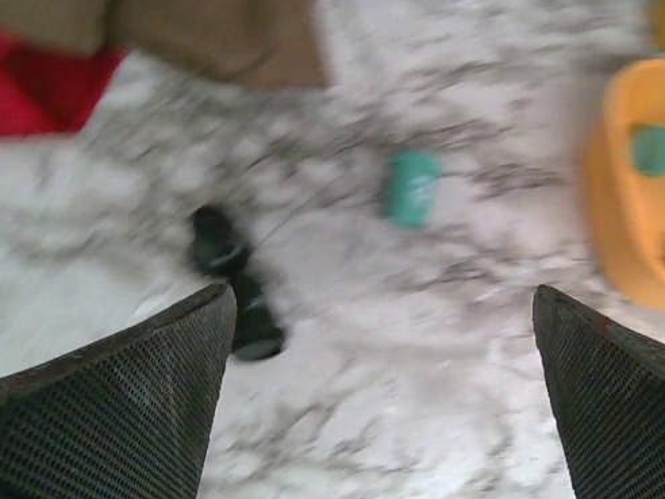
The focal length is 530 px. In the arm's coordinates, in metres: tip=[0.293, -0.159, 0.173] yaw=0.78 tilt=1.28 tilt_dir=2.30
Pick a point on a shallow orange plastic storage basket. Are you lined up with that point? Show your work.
Shallow orange plastic storage basket: pixel (641, 222)
Spot straight below the gripper: (329, 375)
Gap right in the picture: about 0.164 m
Gap up in the picture: about 0.075 m
Picture right, in the arm's axes = (cos(yaw), sin(yaw)) = (cos(0.78), sin(0.78)) = (0.711, 0.703)
Picture up, in the arm's axes = (-sin(yaw), cos(yaw)) = (-0.703, 0.711)
Move = gap right * picture right + gap up * picture up = 0.164 * (0.711, 0.703) + 0.075 * (-0.703, 0.711) = (0.064, 0.169) m
New position = tip + move = (0.293, -0.159) + (0.064, 0.169) = (0.357, 0.010) m
Distance to move = sqrt(0.064^2 + 0.169^2) = 0.181 m
Lined up (within 0.02 m)? 0.181 >= 0.02, so no
